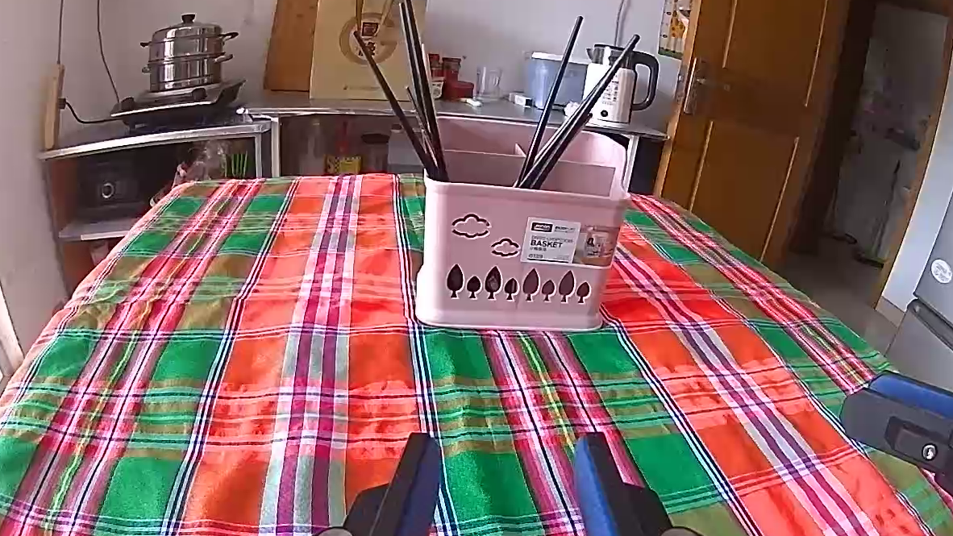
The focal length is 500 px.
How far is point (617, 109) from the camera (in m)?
1.296
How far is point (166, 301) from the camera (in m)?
0.330
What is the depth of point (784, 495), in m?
0.256
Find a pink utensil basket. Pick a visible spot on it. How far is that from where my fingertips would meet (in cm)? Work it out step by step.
Where the fingertips would meet: pixel (510, 447), depth ≈ 13.1 cm
Pink utensil basket: pixel (509, 258), depth ≈ 35.3 cm
Ahead = object depth - fingertip depth = 35.3 - 13.1 = 22.2 cm
Right of the fingertips ≈ -0.1 cm
Down from the fingertips ≈ -7.8 cm
Straight-line distance = √(ahead² + right² + down²) = √(22.2² + (-0.1)² + (-7.8)²) = 23.5 cm
